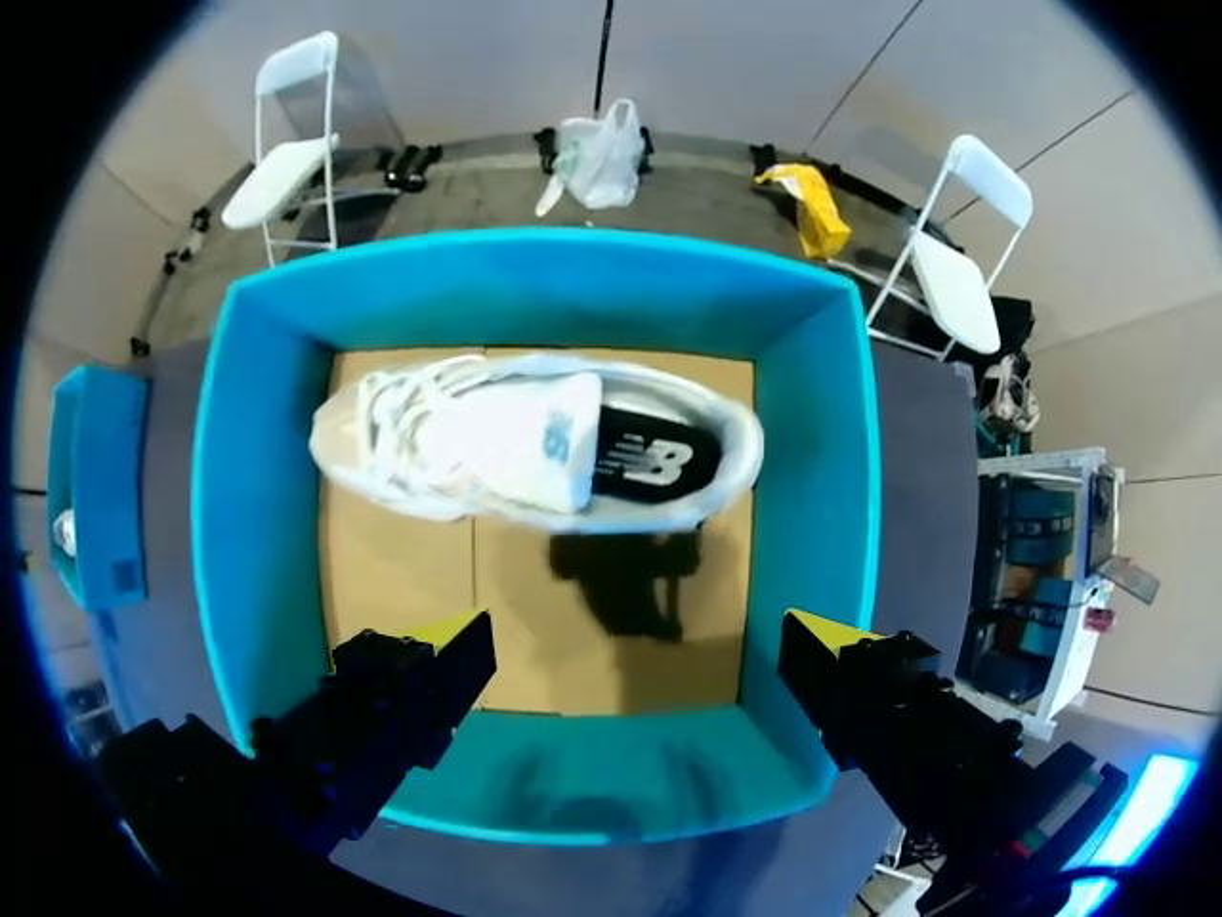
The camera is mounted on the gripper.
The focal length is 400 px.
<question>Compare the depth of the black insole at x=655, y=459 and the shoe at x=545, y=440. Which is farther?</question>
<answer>The black insole.</answer>
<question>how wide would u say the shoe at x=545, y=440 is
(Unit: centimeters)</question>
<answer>About 7.9 centimeters.</answer>
